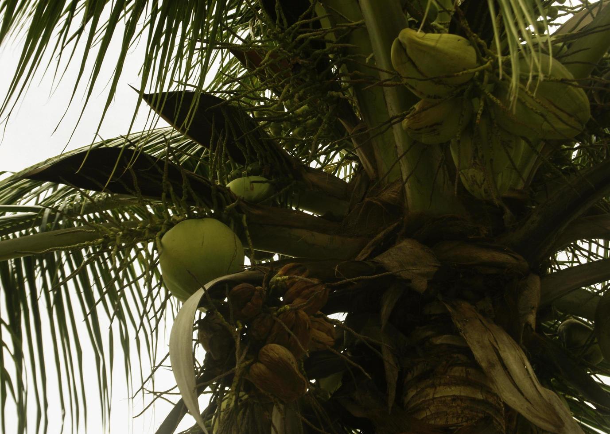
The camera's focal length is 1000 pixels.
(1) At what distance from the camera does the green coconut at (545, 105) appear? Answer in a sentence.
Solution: In camera coordinates, the green coconut at (545, 105) has a depth of 202.1cm.
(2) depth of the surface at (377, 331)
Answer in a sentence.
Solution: The distance from the camera to the surface at (377, 331) is 253.1cm.
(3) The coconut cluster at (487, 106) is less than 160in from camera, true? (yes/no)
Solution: yes
